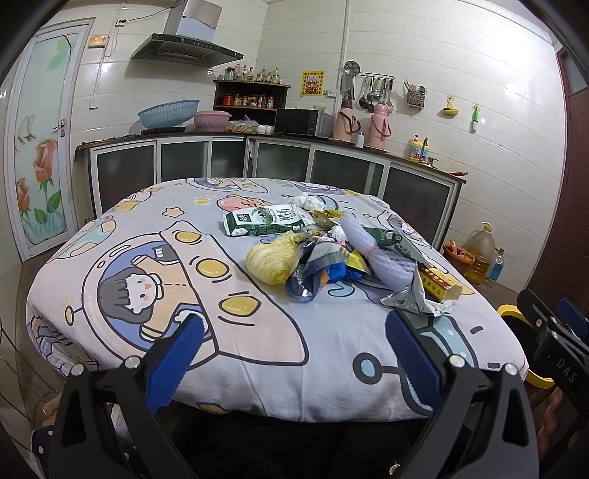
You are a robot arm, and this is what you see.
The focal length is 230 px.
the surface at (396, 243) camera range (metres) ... 0.301
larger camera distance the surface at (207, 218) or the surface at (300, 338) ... surface at (207, 218)
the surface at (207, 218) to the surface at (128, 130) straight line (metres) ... 1.842
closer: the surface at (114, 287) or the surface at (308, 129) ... surface at (114, 287)
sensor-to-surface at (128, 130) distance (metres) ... 1.360
